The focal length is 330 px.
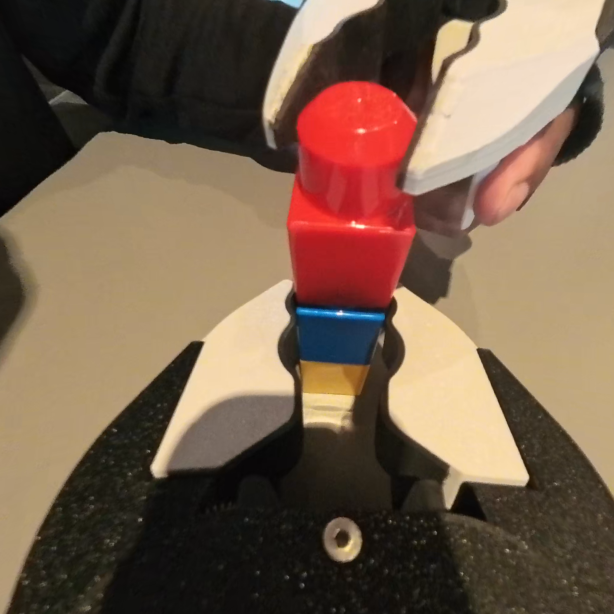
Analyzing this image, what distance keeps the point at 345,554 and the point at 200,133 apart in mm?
344

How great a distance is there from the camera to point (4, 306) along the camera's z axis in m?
0.212

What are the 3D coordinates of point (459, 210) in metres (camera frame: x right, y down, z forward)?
(0.049, -0.031, 0.101)

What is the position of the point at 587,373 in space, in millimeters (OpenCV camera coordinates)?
(164, 39, 179)

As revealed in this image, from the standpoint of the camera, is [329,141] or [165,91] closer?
[329,141]

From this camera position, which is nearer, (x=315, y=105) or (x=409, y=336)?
(x=315, y=105)

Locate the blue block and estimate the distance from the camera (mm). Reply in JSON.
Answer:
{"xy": [336, 337], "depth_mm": 123}

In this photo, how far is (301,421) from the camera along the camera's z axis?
81 millimetres

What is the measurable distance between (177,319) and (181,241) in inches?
2.59

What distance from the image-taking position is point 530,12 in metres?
0.075

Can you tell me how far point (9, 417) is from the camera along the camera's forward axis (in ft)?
0.575

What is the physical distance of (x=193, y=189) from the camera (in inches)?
10.86

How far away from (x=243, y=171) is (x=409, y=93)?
193 mm

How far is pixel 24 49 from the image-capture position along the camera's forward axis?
26.7 centimetres

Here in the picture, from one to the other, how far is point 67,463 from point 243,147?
267mm

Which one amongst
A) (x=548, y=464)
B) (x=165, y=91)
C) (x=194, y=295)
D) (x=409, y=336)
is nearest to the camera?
(x=548, y=464)

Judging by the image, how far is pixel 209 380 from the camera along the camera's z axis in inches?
3.23

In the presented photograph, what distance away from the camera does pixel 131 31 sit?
262 mm
